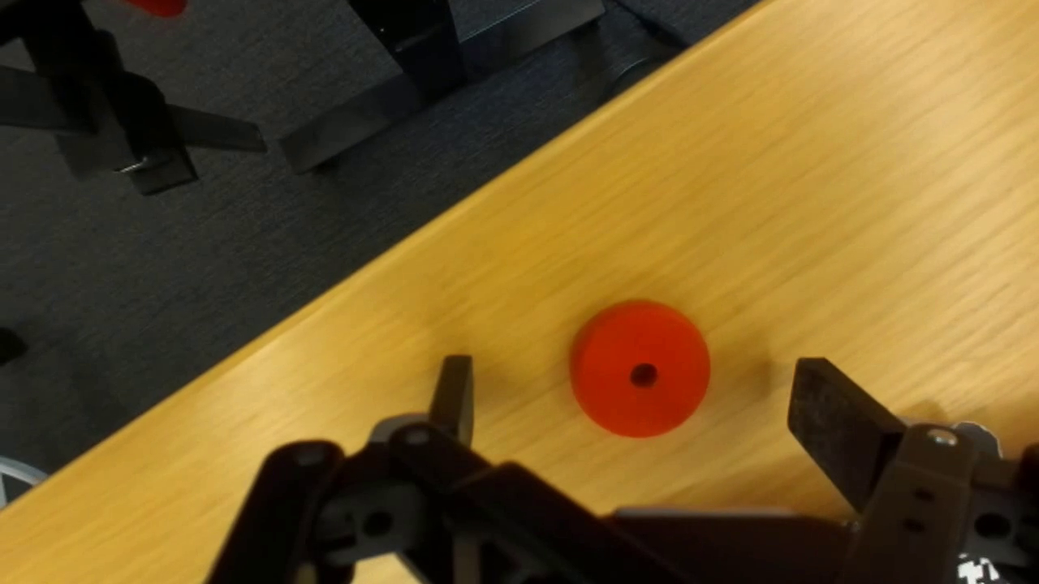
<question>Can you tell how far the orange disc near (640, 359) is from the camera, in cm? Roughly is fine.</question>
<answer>16cm.</answer>
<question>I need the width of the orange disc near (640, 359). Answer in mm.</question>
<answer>36mm.</answer>
